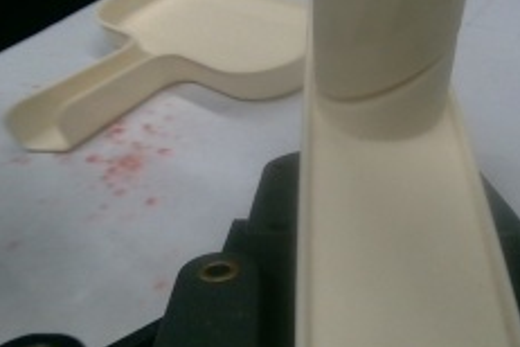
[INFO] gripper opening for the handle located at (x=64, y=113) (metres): 0.030
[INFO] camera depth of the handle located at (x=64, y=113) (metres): 0.233
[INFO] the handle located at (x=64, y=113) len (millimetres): 83
